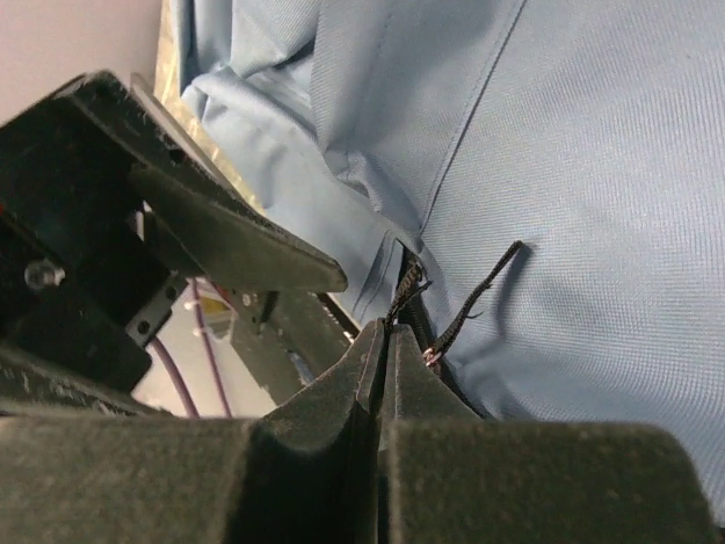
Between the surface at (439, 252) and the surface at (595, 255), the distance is 3 inches.
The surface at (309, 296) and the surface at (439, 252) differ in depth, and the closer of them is the surface at (439, 252).
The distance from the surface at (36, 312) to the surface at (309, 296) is 8 inches.
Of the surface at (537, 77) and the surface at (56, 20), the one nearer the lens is the surface at (537, 77).
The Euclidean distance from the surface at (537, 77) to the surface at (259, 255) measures 5 inches.
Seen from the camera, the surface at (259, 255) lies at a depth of 8 inches.
